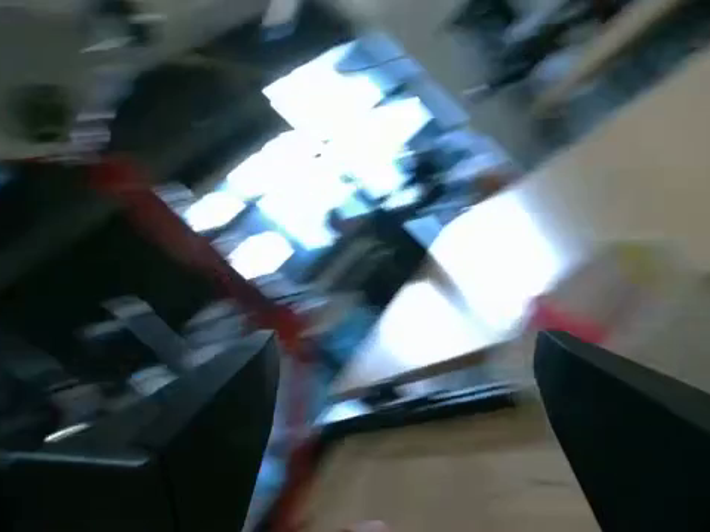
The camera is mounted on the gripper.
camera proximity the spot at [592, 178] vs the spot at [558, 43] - The spot at [592, 178].
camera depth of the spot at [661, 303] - 0.210 meters.
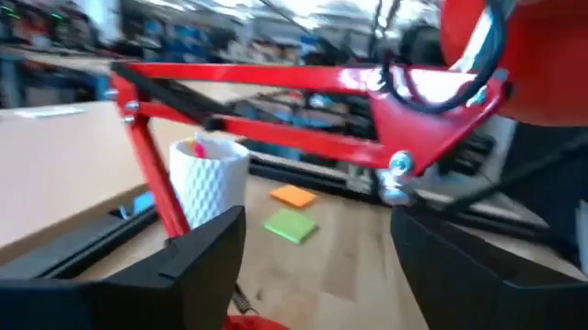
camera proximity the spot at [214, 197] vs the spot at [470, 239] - The spot at [470, 239].
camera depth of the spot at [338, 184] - 0.694 meters.
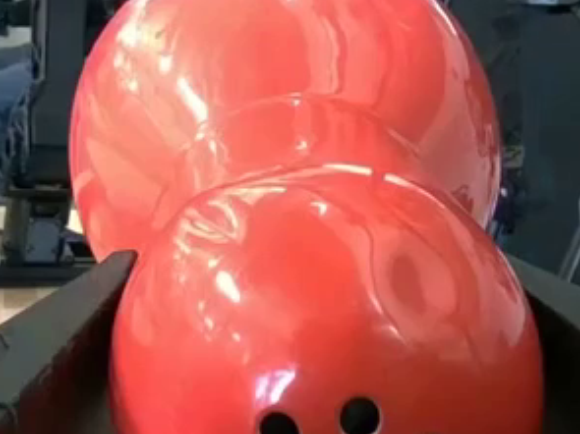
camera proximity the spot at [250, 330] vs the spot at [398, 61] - The spot at [250, 330].
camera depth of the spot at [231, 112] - 0.103 meters.
